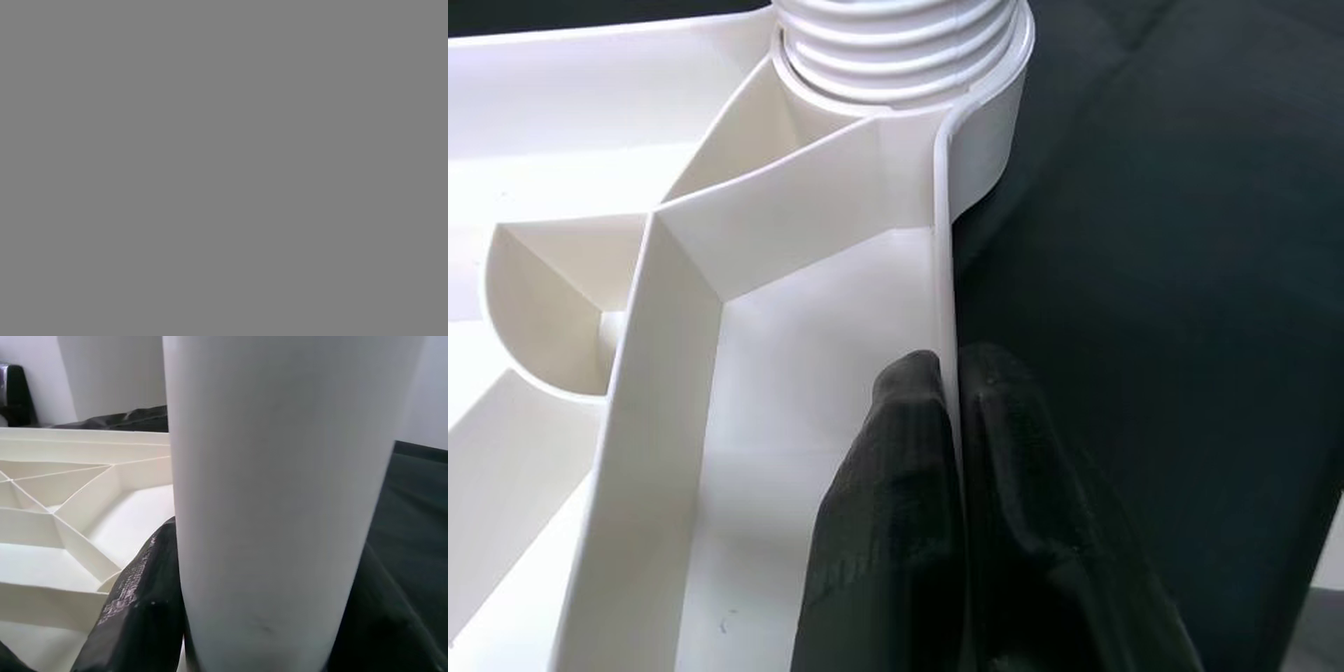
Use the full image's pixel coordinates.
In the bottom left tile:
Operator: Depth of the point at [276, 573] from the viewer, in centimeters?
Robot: 5.1 centimeters.
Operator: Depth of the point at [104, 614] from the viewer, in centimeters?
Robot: 5.6 centimeters.
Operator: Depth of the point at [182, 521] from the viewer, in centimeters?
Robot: 5.4 centimeters.
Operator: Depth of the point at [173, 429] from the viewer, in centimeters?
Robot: 5.4 centimeters.
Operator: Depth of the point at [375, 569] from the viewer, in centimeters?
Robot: 6.0 centimeters.
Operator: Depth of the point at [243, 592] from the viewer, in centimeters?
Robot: 5.2 centimeters.
